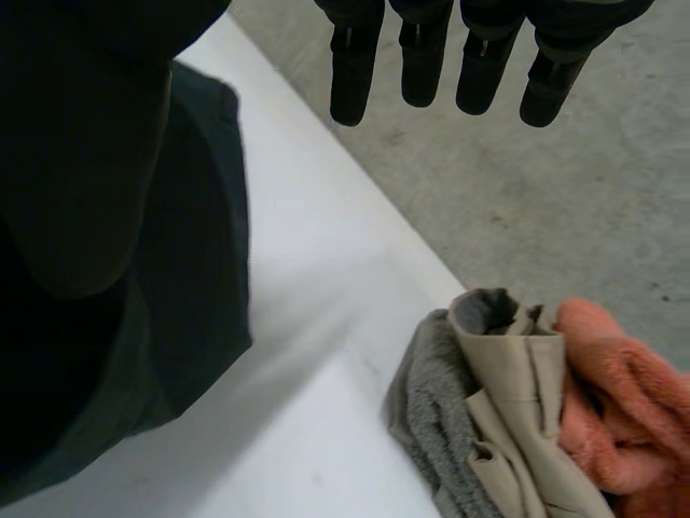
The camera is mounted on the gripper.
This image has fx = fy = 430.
> what depth is point x=636, y=41 at
[inches]
The camera is 21.1 in from point x=636, y=41.
> Determine whether point x=660, y=272 is positioned farther from the camera than point x=245, y=33.
no
> Depth estimate for point x=370, y=166, please. [inches]
I'd say 27.5 in.
